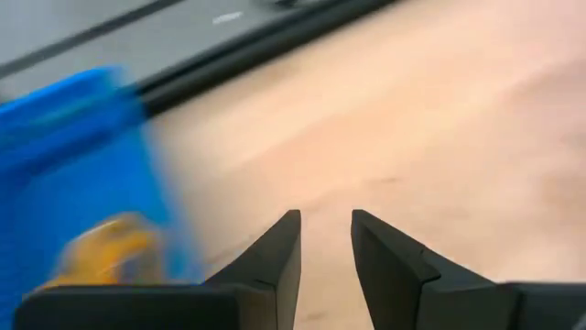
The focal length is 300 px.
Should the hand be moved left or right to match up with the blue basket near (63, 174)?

Left.

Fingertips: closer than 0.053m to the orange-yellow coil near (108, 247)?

No.

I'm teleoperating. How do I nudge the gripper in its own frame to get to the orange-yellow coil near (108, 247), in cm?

Left: 11.3cm, down: 4.1cm, forward: 4.1cm.

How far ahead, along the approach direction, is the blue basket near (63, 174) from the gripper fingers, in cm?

9.0cm.

